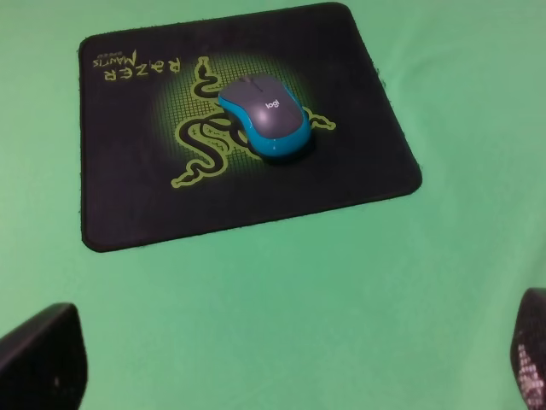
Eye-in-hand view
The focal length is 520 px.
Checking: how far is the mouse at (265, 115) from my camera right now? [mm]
417 millimetres
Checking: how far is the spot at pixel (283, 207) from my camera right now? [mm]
412 millimetres
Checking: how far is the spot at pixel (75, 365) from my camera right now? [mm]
117 millimetres
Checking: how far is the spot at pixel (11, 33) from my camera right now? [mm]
518 millimetres
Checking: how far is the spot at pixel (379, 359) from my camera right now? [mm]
350 millimetres
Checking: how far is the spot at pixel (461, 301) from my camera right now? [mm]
372 millimetres
